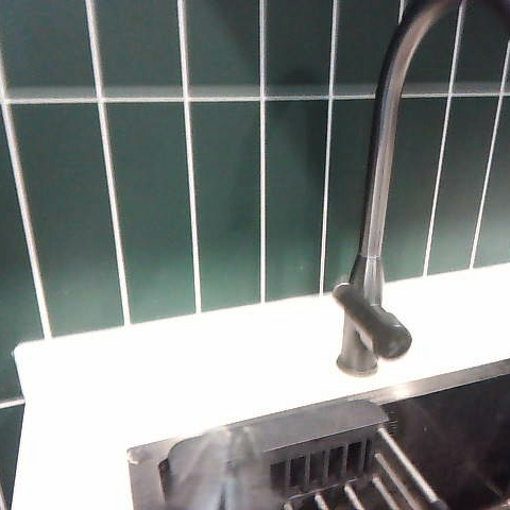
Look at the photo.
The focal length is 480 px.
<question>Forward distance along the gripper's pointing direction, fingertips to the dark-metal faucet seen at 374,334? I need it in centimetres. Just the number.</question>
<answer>30.1</answer>
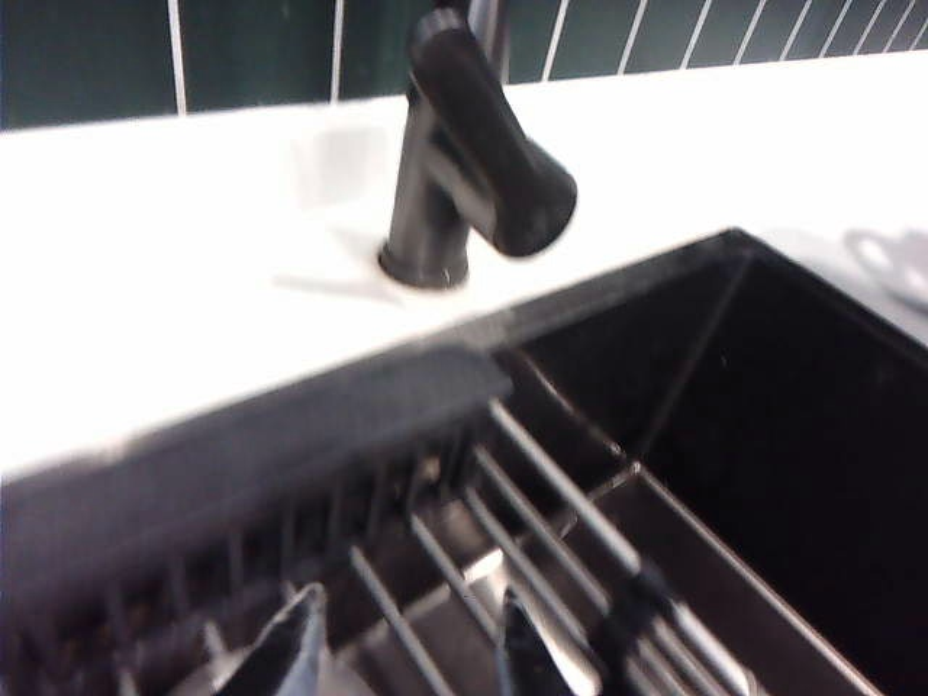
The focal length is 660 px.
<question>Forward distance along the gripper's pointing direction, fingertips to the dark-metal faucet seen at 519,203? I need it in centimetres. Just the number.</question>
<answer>18.0</answer>
